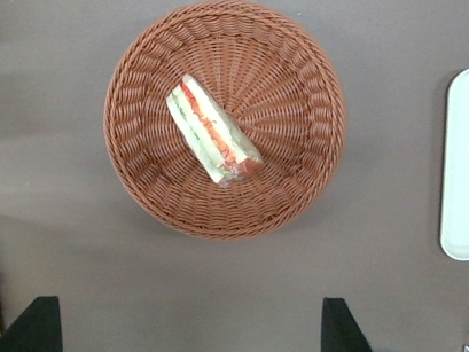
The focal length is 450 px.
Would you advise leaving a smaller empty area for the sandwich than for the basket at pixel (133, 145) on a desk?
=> yes
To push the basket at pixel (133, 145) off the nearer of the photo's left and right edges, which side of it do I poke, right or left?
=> right
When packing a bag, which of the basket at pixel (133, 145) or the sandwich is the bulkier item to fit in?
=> the basket
